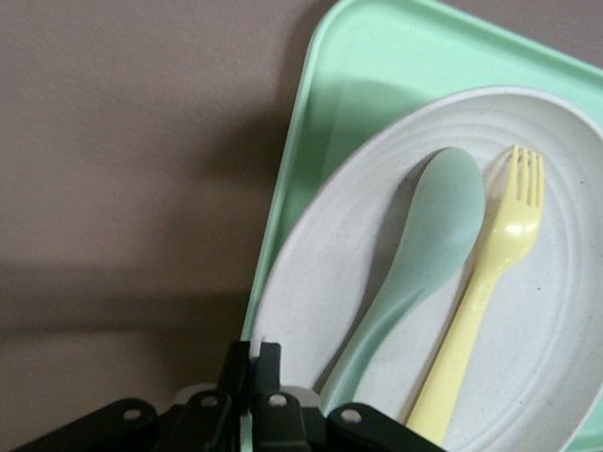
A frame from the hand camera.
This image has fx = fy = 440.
- Which is at a greater distance from the camera, the off-white plate seen at <586, 328> or the sage-green spoon seen at <426, 248>?
- the off-white plate
- Depth to the pale green tray seen at <369, 67>, please. (Unit: cm)
- 19.1 cm
- Which of these is closer to the viewer: the yellow fork seen at <483, 294> or the spot at pixel <528, 129>?
- the spot at pixel <528, 129>
- Estimate depth: the spot at pixel <422, 230>. (Unit: cm)
- 18.1 cm
- Based on this photo, what's the distance between the sage-green spoon seen at <426, 248> and the off-white plate seen at <586, 328>? (Unit: cm)
- 11.7 cm
- Tell me the distance from the viewpoint to the spot at pixel <459, 146>. (Unit: cm)
- 18.4 cm
- Say whether the spot at pixel <30, 47> sits closer to the lens than the spot at pixel <229, 157> does.
- yes
